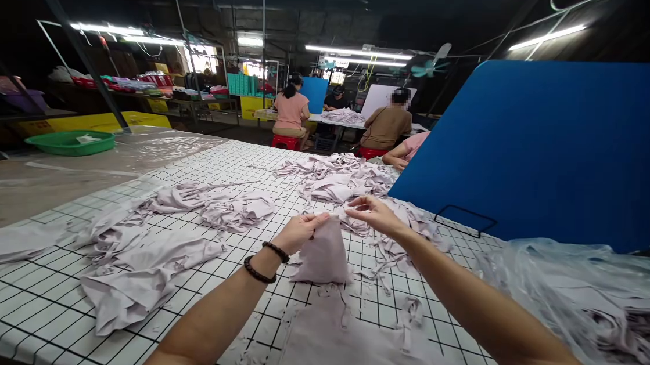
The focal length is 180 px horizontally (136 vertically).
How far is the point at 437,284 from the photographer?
30.4 centimetres

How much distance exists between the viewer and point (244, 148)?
43.92 inches

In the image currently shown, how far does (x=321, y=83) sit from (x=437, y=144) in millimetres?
2261

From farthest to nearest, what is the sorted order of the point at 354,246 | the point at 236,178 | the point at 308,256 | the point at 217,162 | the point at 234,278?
the point at 217,162 > the point at 236,178 > the point at 354,246 > the point at 308,256 > the point at 234,278

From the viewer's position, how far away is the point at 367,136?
226.2cm

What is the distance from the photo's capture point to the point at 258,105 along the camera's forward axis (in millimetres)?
4250

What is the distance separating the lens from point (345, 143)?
11.976ft

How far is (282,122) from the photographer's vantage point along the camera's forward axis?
2.189 metres

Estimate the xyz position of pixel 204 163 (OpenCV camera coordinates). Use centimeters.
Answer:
(-61.1, -12.6, 86.1)

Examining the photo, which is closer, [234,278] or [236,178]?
[234,278]

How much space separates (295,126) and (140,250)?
7.115 feet

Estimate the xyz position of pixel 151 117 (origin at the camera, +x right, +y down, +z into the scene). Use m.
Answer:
(-1.594, -0.801, 1.517)

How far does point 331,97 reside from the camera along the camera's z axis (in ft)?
11.782

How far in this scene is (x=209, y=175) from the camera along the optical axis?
0.780 metres

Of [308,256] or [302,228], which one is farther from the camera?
[308,256]

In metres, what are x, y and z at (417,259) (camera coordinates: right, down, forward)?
(0.155, 0.176, 0.327)

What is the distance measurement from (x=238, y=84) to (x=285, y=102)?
3350mm

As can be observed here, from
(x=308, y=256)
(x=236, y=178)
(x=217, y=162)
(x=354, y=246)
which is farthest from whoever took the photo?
(x=217, y=162)

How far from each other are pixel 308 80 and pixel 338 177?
1.978 metres

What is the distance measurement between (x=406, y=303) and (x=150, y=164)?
116.5 centimetres

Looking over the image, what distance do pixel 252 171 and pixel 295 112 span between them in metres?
1.570

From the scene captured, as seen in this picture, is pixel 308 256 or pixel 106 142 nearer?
pixel 308 256

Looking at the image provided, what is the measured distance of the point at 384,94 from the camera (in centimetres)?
217.9
